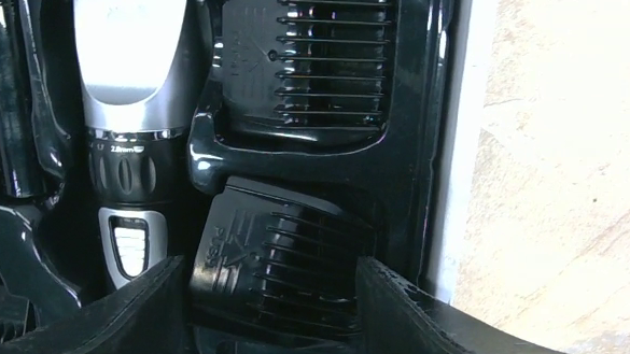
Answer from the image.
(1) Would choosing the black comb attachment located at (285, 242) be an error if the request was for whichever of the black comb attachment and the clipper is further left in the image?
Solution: yes
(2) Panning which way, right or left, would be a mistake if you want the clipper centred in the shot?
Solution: right
